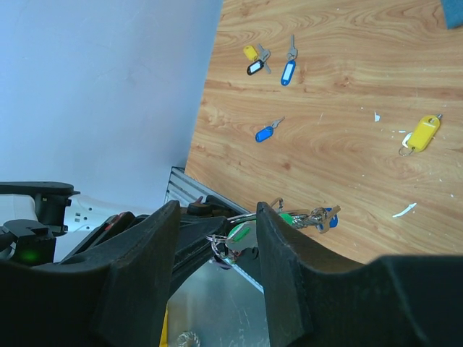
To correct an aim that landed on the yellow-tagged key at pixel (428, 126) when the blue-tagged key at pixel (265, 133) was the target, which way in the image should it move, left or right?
Left

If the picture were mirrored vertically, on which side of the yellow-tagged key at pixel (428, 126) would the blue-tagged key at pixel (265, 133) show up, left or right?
Left

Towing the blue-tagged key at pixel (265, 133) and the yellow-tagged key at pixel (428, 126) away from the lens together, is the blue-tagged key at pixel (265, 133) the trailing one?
No

